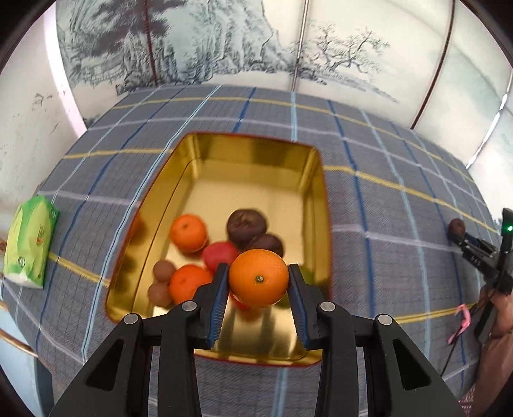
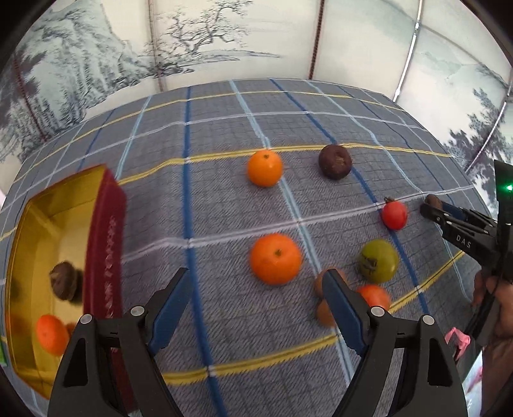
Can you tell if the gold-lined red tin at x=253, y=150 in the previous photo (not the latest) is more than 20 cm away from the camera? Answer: yes
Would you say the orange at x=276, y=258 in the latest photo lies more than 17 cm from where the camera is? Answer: no
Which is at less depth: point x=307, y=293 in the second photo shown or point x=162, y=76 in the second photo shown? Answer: point x=307, y=293 in the second photo shown
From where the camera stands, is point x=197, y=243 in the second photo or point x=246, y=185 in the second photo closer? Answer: point x=197, y=243 in the second photo
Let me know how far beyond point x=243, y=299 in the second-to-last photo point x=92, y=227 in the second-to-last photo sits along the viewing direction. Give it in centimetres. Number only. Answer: 9.7
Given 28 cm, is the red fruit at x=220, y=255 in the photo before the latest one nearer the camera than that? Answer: yes
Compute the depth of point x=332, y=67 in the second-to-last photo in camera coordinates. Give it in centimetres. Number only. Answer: 46.4
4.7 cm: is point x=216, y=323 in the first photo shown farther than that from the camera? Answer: yes
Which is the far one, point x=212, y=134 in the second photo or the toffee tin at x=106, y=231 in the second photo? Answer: point x=212, y=134 in the second photo
